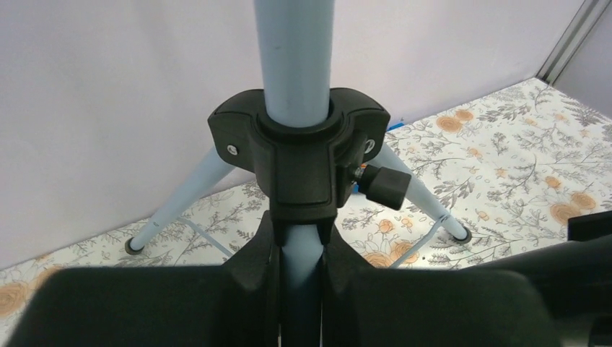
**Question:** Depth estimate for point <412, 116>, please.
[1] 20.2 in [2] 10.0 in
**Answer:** 1

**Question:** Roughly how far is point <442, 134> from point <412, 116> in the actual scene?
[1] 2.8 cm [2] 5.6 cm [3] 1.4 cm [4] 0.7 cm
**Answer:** 2

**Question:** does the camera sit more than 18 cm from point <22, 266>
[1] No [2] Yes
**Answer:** 2

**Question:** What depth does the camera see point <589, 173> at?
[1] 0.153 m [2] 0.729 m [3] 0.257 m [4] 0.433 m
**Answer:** 4

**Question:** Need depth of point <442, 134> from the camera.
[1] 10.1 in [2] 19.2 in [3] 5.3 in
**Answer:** 2

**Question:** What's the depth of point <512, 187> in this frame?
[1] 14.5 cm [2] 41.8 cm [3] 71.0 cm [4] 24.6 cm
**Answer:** 2

